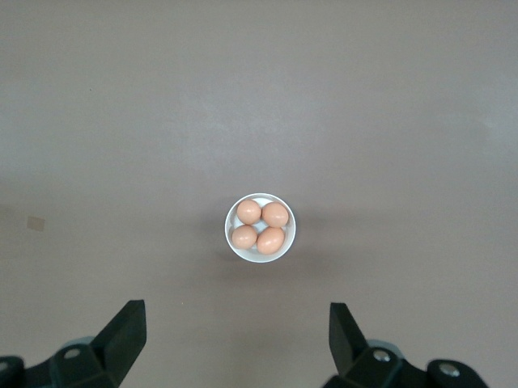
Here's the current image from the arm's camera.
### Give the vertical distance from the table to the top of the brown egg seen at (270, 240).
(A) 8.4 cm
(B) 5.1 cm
(B) 5.1 cm

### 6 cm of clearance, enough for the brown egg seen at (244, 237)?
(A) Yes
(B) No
(A) Yes

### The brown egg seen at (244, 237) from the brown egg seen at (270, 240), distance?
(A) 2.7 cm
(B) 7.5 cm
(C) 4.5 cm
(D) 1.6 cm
(C) 4.5 cm

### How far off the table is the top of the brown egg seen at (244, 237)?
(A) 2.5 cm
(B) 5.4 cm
(B) 5.4 cm

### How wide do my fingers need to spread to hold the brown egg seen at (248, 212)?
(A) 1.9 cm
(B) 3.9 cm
(B) 3.9 cm

